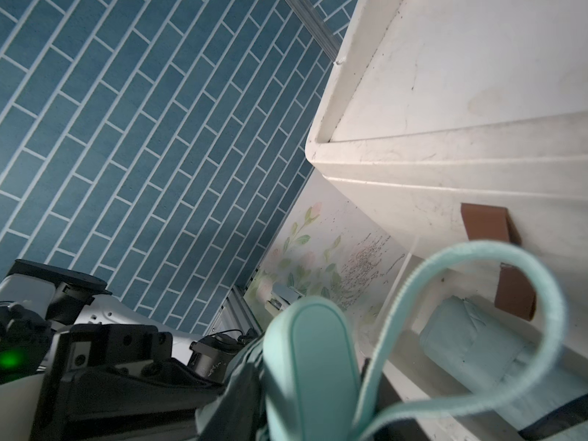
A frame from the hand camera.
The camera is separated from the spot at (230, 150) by 0.70 meters.
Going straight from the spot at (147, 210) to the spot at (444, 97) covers 0.67 meters.
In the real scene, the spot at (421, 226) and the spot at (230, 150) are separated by 0.60 meters, point to point.
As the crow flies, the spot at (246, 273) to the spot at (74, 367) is 0.65 meters.
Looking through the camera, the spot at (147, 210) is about 0.63 meters away.
